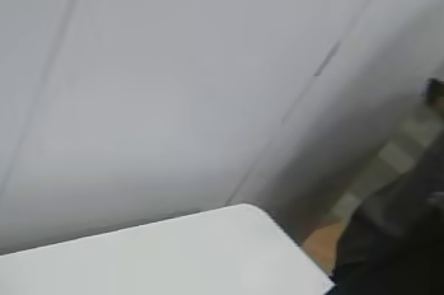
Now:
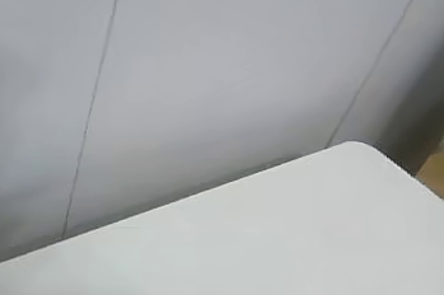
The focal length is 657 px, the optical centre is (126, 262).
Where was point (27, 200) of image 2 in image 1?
out of view
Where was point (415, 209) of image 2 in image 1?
[289, 269]
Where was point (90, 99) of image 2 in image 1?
[21, 139]
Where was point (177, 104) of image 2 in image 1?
[96, 153]
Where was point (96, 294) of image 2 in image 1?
out of view
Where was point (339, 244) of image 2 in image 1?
[221, 292]
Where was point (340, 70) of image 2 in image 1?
[241, 142]
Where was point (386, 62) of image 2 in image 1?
[281, 140]
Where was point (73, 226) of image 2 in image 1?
out of view
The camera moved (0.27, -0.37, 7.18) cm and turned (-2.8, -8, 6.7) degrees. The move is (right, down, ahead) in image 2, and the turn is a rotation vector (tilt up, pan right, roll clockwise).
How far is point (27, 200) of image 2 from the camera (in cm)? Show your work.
Same point in image 1: out of view, so can't triangulate
Estimated depth ~ 57.9 cm
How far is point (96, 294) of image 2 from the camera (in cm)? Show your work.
Same point in image 1: out of view, so can't triangulate
Estimated depth ~ 53.1 cm
